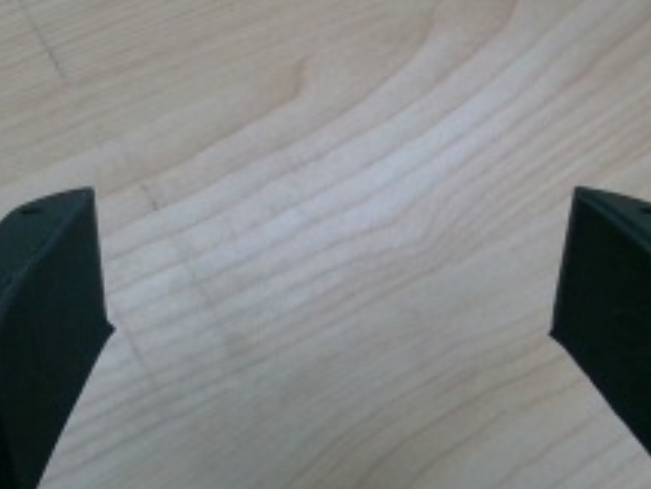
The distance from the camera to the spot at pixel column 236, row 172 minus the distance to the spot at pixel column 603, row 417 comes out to 3.1 centimetres.
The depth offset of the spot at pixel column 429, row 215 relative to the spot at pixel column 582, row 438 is 3.0 centimetres.
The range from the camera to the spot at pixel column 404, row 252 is 18.0 centimetres.
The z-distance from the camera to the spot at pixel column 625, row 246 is 9.1 centimetres.
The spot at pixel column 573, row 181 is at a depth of 19.5 centimetres.
